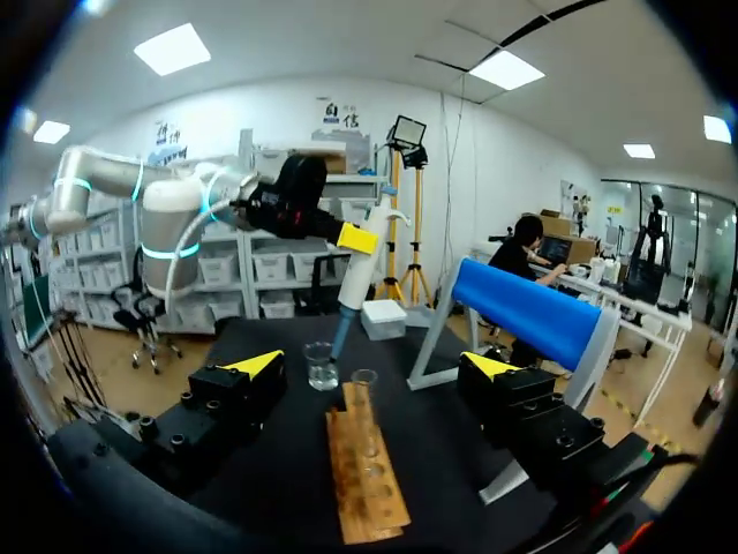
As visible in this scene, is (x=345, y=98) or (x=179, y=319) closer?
(x=179, y=319)

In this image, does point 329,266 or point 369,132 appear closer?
point 329,266

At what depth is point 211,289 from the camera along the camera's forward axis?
168.4cm

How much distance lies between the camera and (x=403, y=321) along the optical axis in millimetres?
651

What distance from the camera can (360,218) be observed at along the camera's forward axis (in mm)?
1896

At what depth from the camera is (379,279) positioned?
2.18 metres

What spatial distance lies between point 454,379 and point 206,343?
2.15 m

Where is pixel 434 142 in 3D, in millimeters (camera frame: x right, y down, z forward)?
(676, -1423, 2408)

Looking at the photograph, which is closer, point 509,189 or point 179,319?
point 179,319

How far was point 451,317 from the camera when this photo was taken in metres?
2.54

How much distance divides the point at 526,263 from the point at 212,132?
304.4 centimetres

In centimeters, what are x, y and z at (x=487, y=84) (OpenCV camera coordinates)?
(126.5, -205.9, 190.8)

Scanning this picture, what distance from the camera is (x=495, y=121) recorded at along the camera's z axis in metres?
2.52

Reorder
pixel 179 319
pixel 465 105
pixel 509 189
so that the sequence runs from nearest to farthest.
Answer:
pixel 179 319
pixel 465 105
pixel 509 189

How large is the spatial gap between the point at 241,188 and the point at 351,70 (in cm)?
253.0

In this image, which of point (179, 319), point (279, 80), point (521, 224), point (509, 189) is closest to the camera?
point (521, 224)

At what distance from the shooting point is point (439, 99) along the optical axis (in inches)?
90.64

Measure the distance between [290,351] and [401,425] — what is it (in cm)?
34.3

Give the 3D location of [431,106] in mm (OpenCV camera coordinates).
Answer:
(671, -1881, 2303)

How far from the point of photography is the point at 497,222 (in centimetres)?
284.2

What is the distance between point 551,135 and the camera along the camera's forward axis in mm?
2800

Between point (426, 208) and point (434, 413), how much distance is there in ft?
7.90

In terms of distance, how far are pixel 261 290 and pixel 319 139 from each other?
1.56m
